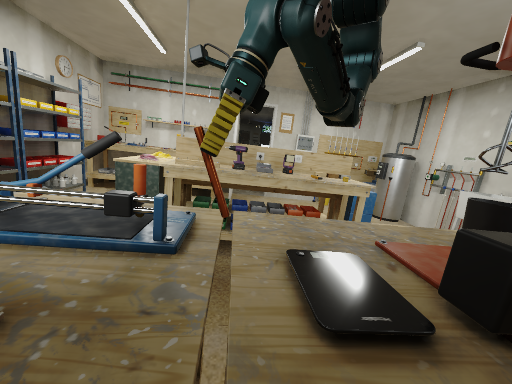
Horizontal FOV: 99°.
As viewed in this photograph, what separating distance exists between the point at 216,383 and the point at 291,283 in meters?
0.989

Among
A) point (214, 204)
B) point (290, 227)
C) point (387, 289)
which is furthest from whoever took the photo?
point (214, 204)

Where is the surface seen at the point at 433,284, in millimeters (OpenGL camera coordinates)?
(351, -183, -430)

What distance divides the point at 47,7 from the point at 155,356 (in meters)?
4.036

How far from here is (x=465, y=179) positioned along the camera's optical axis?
3.276m

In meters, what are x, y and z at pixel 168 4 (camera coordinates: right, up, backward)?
(-0.889, 1.906, -2.212)

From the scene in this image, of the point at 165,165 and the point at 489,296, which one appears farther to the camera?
the point at 165,165

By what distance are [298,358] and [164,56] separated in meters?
4.502

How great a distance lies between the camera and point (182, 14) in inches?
92.92

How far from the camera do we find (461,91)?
136.32 inches

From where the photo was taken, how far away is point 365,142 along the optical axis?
5.033m

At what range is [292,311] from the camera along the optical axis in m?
0.320

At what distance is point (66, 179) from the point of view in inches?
128.08

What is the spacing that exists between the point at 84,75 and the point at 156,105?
3.917ft

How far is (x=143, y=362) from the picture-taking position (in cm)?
22.4

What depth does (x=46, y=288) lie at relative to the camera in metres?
0.308

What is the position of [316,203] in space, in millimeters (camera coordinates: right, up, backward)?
(1392, -265, -5007)

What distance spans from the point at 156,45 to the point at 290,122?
9.236ft

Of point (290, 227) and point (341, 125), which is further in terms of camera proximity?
point (290, 227)

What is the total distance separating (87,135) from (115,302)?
4882 millimetres

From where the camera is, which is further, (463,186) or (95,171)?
(95,171)

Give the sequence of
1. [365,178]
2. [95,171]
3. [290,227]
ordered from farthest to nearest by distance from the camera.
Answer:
[365,178]
[95,171]
[290,227]

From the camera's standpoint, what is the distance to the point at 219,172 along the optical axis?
194.7 centimetres
